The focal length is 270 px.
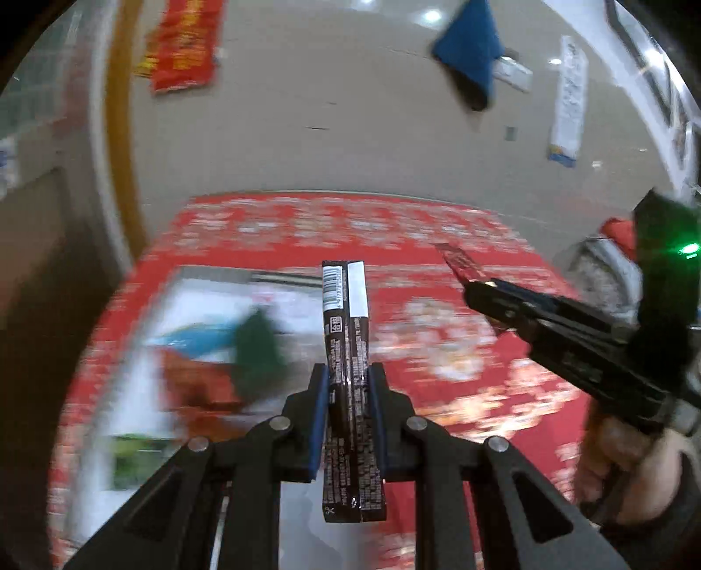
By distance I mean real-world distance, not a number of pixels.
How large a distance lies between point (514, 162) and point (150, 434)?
1011 millimetres

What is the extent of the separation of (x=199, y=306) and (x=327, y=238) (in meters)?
0.237

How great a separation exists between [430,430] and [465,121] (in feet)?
2.509

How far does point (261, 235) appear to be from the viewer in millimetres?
421

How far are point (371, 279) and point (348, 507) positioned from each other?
0.305 meters

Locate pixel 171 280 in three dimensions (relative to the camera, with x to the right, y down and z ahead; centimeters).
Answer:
(-20.2, -2.5, 26.3)

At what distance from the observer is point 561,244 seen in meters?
0.919

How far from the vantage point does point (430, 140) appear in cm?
57.9

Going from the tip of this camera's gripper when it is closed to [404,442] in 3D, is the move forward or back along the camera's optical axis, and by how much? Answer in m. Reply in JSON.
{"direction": "back", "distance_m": 0.058}

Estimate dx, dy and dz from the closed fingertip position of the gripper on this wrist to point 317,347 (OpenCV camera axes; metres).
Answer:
(-0.023, 0.002, 0.087)

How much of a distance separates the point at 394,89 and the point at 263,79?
0.985 feet

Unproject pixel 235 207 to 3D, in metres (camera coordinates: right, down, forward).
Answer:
(-0.227, -0.194, 0.497)

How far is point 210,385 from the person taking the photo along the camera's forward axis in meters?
0.177

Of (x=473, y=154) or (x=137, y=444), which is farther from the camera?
(x=473, y=154)

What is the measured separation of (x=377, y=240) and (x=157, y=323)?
0.362m

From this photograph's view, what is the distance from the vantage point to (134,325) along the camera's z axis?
0.245m

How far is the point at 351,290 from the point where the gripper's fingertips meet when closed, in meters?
0.045

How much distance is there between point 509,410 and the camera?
232 millimetres

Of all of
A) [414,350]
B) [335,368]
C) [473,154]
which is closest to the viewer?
[335,368]

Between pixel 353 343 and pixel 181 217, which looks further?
pixel 181 217

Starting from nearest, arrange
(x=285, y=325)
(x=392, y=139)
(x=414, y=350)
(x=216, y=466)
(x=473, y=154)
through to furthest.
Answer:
1. (x=216, y=466)
2. (x=285, y=325)
3. (x=414, y=350)
4. (x=392, y=139)
5. (x=473, y=154)

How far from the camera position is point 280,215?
1.597ft

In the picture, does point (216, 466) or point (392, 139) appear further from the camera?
point (392, 139)

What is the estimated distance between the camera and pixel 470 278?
0.177m

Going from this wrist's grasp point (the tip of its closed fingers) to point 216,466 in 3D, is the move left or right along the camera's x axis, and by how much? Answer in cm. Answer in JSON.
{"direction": "left", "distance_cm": 3.7}

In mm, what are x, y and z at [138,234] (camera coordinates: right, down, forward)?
(-546, -178, 537)

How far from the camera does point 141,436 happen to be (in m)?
0.157
